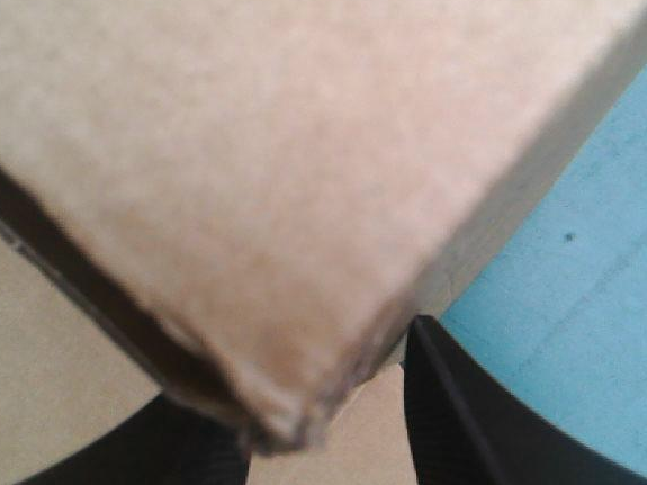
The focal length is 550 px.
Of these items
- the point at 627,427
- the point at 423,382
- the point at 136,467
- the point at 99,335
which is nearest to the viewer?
the point at 136,467

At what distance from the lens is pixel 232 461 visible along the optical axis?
9.6 centimetres

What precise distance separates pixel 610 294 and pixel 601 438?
0.05 metres

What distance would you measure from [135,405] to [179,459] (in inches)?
7.38

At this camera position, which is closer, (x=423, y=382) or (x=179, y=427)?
(x=179, y=427)

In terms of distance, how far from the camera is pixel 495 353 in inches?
8.80

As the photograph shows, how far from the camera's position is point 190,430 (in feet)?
0.25

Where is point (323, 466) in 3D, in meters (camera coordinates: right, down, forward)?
(0.000, 0.089, 0.228)

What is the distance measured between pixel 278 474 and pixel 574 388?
12.0 centimetres

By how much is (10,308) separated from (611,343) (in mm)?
253

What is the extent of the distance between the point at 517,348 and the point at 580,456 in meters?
0.16

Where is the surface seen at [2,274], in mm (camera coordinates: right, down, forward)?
(-146, 14, 256)

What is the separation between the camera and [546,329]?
0.22m

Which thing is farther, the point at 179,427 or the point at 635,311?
the point at 635,311

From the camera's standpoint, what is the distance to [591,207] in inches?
8.83

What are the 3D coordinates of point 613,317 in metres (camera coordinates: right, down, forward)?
(0.112, 0.029, 0.218)

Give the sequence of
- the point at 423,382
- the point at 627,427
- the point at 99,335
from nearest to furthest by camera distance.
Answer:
the point at 423,382
the point at 627,427
the point at 99,335

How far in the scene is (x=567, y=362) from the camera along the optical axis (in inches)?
8.62

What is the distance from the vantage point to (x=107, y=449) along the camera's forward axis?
0.07 meters

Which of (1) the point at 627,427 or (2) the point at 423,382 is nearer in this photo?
(2) the point at 423,382

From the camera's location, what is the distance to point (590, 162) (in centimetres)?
22.6

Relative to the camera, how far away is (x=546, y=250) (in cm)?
22.5

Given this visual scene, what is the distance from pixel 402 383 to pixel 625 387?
0.08 meters
